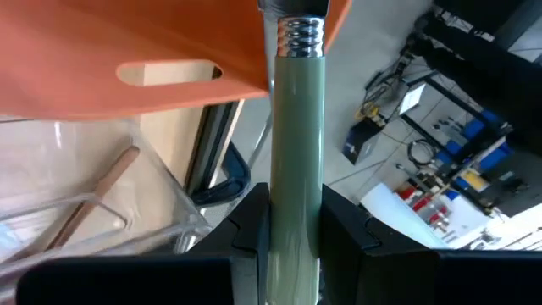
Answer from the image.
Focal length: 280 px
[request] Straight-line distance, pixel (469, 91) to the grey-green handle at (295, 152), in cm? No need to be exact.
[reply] 231
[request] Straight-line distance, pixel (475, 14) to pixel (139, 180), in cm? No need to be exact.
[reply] 239
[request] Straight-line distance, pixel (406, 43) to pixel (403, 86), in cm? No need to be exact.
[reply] 57
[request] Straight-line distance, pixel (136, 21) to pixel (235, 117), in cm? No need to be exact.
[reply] 13
